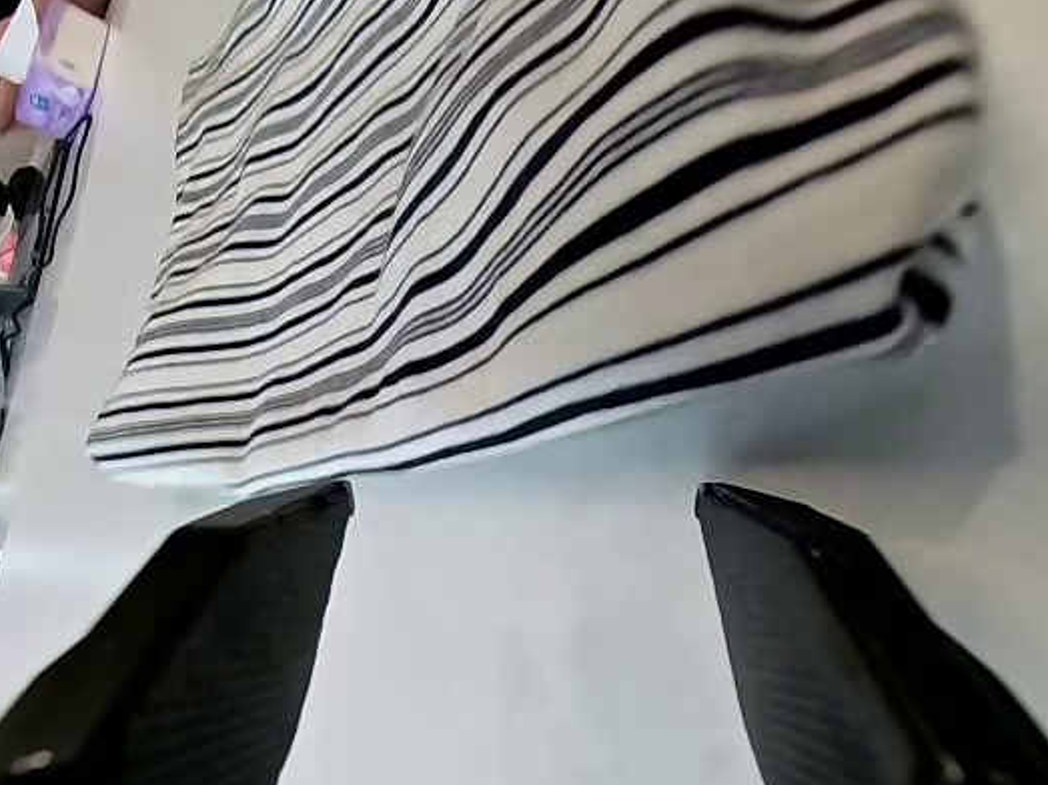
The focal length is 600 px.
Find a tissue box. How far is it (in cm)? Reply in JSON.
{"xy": [55, 99], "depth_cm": 55.6}
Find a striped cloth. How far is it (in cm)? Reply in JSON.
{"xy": [505, 201], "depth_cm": 11.8}
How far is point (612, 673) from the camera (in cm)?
11.1
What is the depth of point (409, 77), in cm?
17.4
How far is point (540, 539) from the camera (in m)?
0.12
